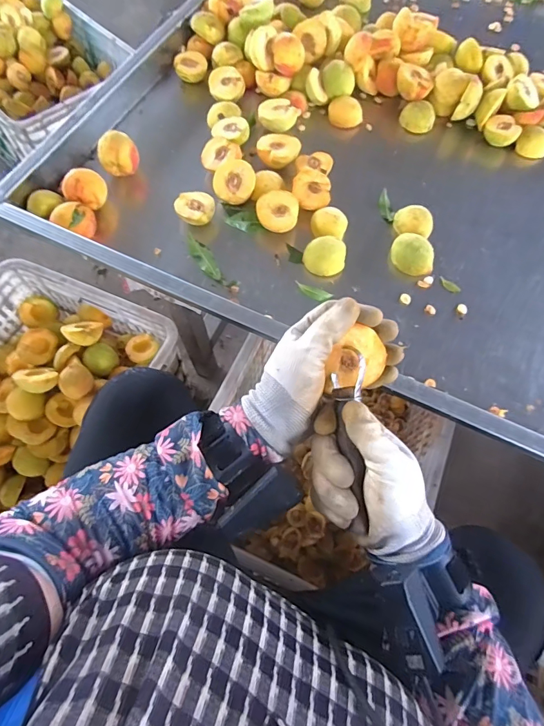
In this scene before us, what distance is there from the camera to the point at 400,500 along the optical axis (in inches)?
11.84

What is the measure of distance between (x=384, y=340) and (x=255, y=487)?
0.160m

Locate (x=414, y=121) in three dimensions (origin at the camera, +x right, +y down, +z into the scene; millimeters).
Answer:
(246, -416, 708)

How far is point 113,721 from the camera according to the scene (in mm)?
176

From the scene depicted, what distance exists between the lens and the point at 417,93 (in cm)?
69.6

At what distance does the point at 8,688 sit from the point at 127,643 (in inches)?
2.26

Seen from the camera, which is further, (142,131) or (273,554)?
(142,131)

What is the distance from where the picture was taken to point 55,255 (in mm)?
1045

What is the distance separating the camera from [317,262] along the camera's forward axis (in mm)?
576

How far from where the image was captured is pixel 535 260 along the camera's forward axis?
0.613 meters

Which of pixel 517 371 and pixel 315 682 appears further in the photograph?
pixel 517 371

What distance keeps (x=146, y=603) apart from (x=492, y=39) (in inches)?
45.02

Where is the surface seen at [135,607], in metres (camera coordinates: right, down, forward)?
(-0.078, 0.141, 0.236)

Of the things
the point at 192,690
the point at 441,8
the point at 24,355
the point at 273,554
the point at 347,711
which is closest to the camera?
the point at 192,690

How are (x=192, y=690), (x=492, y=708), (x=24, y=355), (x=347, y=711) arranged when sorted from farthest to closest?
(x=24, y=355) → (x=492, y=708) → (x=347, y=711) → (x=192, y=690)

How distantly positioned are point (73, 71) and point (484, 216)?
41.72 inches

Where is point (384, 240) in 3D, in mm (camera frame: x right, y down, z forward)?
(169, -184, 615)

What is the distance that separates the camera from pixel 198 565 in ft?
0.936

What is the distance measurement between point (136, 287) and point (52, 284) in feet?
0.783

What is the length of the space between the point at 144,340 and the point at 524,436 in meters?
0.602

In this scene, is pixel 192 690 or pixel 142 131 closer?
pixel 192 690

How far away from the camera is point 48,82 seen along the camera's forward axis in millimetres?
1024

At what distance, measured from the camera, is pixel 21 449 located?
0.714m
